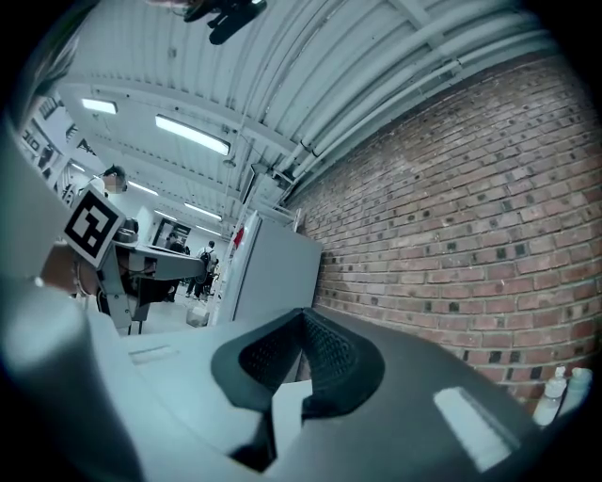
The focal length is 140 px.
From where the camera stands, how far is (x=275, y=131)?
1.603 metres

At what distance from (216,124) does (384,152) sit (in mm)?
2148

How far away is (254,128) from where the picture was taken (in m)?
1.428

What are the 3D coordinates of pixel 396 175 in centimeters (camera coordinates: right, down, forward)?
(57.9, -39.0, 74.6)

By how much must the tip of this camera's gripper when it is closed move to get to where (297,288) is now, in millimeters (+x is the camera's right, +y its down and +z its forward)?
(-27, 270, 780)

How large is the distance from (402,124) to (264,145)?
1.770 m

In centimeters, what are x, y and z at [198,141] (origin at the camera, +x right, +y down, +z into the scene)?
(-135.2, -124.8, 137.2)

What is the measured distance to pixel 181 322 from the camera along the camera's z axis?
1.737m

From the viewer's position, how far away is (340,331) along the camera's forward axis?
0.234 feet

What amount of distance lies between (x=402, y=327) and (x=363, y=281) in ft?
1.009

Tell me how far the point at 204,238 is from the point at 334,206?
4.649 meters

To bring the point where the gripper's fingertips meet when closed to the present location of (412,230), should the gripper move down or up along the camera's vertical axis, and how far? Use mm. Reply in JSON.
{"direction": "up", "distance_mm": 93}

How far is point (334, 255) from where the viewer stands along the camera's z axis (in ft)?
3.321

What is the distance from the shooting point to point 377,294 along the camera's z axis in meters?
0.634

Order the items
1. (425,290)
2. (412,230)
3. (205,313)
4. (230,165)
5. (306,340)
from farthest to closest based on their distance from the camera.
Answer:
1. (205,313)
2. (230,165)
3. (412,230)
4. (425,290)
5. (306,340)

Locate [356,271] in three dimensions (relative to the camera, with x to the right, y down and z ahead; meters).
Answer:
(0.318, 0.195, 0.795)

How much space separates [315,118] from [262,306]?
1.927 meters

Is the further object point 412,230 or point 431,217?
point 412,230

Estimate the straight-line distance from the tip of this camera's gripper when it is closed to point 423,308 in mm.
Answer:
628

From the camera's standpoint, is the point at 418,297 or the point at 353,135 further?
the point at 353,135

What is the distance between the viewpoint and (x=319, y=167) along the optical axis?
1.827m

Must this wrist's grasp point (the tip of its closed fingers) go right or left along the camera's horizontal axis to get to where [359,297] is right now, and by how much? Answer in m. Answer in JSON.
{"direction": "right", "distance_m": 0.317}

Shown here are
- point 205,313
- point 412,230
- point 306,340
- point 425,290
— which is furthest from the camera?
point 205,313

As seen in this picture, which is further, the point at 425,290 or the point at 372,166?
the point at 372,166

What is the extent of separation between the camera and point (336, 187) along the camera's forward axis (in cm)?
129.6

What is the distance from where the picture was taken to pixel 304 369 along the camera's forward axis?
2.571 feet

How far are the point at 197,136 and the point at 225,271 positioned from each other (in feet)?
5.555
